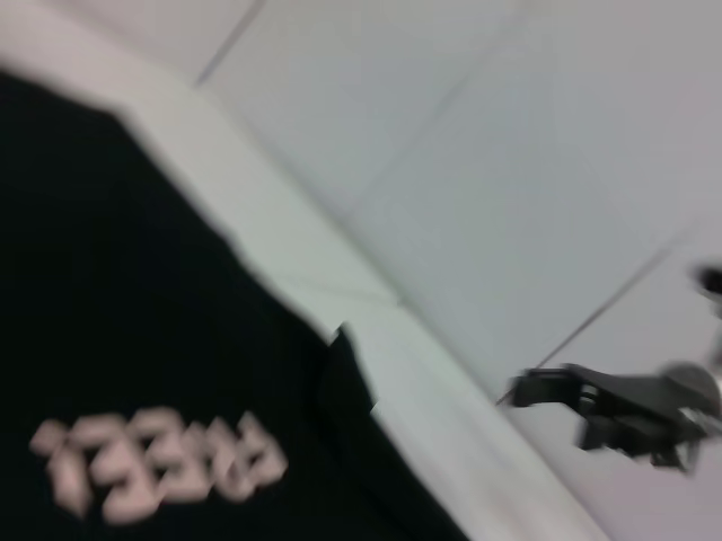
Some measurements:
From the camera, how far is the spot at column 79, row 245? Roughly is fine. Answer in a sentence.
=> By my estimate, the spot at column 79, row 245 is 16 inches from the camera.
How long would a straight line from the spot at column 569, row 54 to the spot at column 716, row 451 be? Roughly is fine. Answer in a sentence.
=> From the spot at column 569, row 54 to the spot at column 716, row 451 it is 21 inches.
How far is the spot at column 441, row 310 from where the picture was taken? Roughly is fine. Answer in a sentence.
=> In this image, the depth of the spot at column 441, row 310 is roughly 38 inches.
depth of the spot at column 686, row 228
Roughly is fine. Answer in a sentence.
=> The spot at column 686, row 228 has a depth from the camera of 33 inches.
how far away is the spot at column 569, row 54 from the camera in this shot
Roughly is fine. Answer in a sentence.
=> The camera is separated from the spot at column 569, row 54 by 36 inches.
